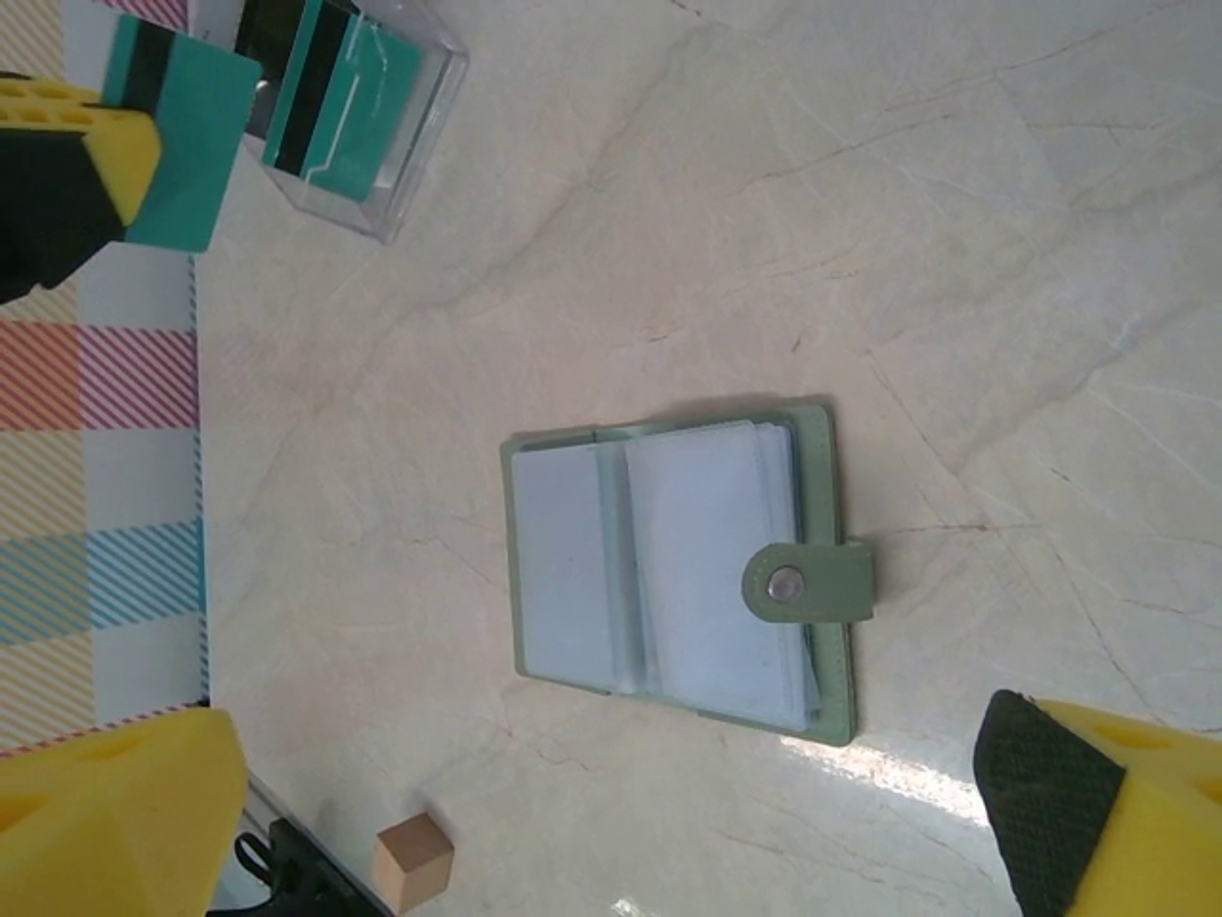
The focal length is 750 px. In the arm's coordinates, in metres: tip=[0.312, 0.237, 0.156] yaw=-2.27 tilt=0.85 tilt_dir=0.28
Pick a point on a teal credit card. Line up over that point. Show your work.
Teal credit card: pixel (186, 130)
Spot straight below the gripper: (993, 578)
Offset right in the image ~ -0.258 m
Offset up in the image ~ 0.162 m
Image right, in the arm's axes = (cos(yaw), sin(yaw)) = (cos(-2.27), sin(-2.27)) = (-0.644, -0.765)
Image up, in the arm's axes = (-sin(yaw), cos(yaw)) = (0.765, -0.644)
Move = offset right * image right + offset up * image up = -0.258 * (-0.644, -0.765) + 0.162 * (0.765, -0.644) = (0.290, 0.093) m
Goal = tip + move = (0.312, 0.237) + (0.290, 0.093) = (0.602, 0.330) m
Distance to move = sqrt(0.290**2 + 0.093**2) = 0.305 m
Lined up to begin with (within 0.02 m)? 0.305 >= 0.02, so no
